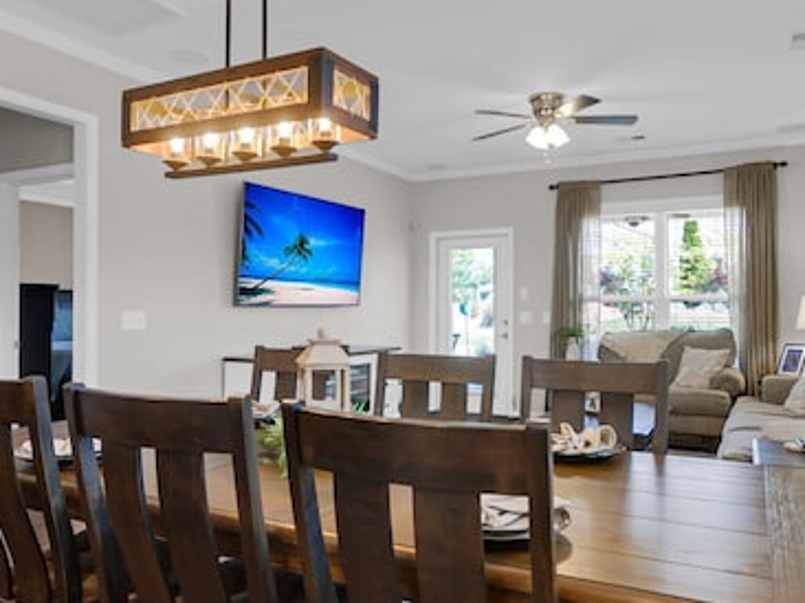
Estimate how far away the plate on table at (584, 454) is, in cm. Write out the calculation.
Edges: (553, 455), (623, 451)
Physical size ≈ 19.4 cm
Size in the image = √((623 - 553)² + (455 - 451)²) = 70 px
Focal length ≈ 700 px
Distance = focal length · physical size / size in the image = 700 · 19.4 / 70 = 194.0 cm
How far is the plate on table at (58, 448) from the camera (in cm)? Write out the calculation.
Edges: (15, 454), (72, 451)
Physical size ≈ 15.2 cm
Size in the image = √((72 - 15)² + (454 - 451)²) = 57 px
Distance = focal length · physical size / size in the image = 700 · 15.2 / 57 = 186.7 cm
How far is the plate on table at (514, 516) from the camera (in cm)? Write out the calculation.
Edges: (481, 519), (571, 519)
Physical size ≈ 17.0 cm
Size in the image = 571 - 481 = 90 px
Distance = focal length · physical size / size in the image = 700 · 17.0 / 90 = 132.2 cm
